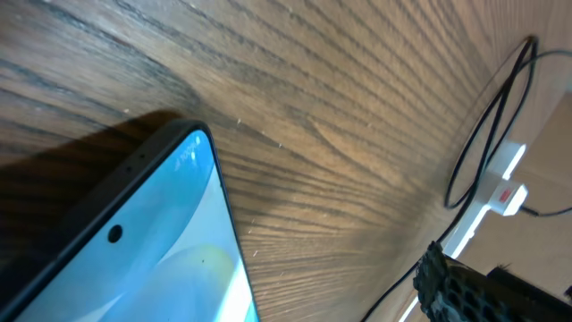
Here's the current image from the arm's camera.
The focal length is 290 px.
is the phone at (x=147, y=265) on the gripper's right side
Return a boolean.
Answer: False
